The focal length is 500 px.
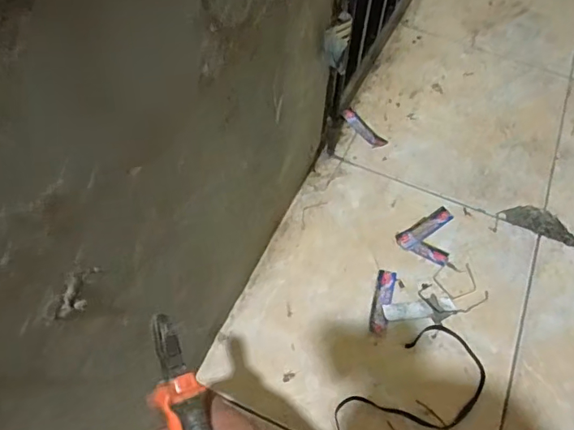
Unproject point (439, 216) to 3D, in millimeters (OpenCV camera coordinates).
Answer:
(225, 2, 724)

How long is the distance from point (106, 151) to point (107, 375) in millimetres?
196

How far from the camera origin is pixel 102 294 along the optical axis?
32.7cm

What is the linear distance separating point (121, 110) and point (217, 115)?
0.117 metres

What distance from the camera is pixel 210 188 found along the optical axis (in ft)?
1.380

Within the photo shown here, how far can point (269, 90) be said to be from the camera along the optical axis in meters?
0.460

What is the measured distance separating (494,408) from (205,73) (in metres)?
0.496

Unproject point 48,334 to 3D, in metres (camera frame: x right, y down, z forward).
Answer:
(-0.136, 0.068, 0.289)

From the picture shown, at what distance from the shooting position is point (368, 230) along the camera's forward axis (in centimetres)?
71.1

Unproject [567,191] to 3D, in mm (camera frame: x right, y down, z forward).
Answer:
(450, -39, 782)

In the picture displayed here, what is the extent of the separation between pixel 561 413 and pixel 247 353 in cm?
37.6

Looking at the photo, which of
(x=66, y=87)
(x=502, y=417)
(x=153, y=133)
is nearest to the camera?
(x=66, y=87)

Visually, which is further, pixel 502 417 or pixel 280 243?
pixel 280 243

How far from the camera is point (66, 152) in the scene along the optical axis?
24.3 centimetres

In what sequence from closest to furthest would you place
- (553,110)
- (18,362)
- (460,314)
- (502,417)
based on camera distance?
(18,362)
(502,417)
(460,314)
(553,110)

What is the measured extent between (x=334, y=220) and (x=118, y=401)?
0.399 m

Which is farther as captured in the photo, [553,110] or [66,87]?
[553,110]

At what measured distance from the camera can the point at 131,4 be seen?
247mm

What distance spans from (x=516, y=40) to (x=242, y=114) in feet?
2.665

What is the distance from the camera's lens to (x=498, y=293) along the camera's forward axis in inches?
25.66

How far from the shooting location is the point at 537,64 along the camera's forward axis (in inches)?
37.79

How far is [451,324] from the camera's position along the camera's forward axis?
24.75 inches

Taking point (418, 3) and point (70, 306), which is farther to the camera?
point (418, 3)
